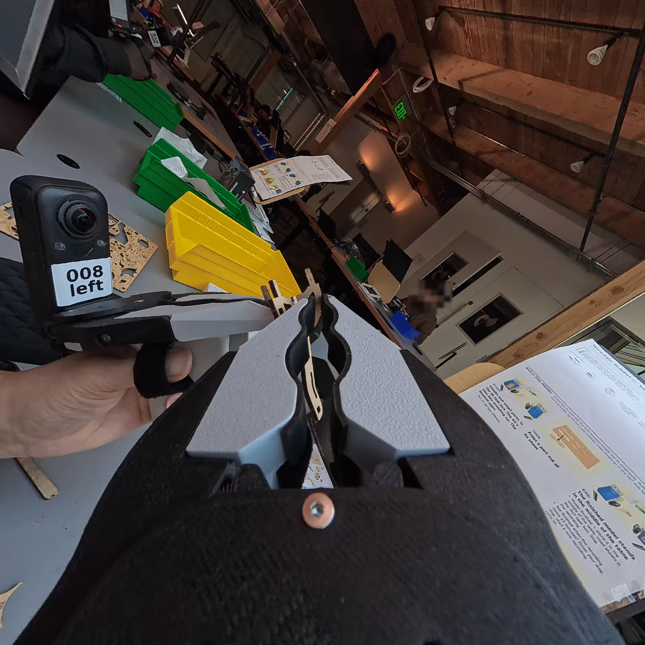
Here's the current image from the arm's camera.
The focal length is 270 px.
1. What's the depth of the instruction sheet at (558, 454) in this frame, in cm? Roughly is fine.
Roughly 42 centimetres.
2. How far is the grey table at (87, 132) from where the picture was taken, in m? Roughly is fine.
Roughly 0.66 metres.
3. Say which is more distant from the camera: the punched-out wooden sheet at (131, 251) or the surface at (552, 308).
The surface at (552, 308).
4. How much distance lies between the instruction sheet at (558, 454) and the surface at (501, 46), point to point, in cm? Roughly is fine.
Roughly 456 centimetres.
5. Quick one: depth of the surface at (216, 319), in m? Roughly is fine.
Roughly 0.15 metres.
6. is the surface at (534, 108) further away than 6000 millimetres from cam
No.
